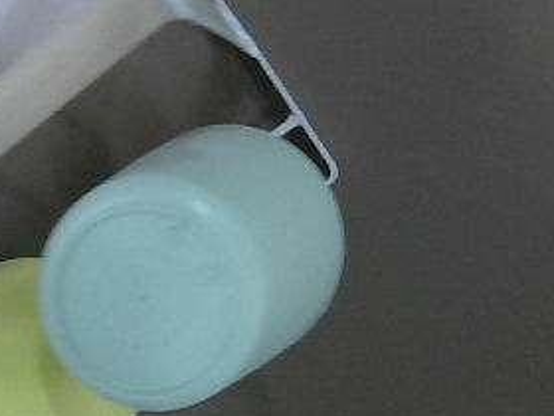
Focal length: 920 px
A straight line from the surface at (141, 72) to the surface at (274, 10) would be 52 millimetres long.
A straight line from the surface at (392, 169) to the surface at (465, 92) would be 35 millimetres long.
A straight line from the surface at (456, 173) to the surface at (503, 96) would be 29 millimetres long.
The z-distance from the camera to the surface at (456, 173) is 337 millimetres.
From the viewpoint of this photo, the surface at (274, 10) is 335 millimetres away.
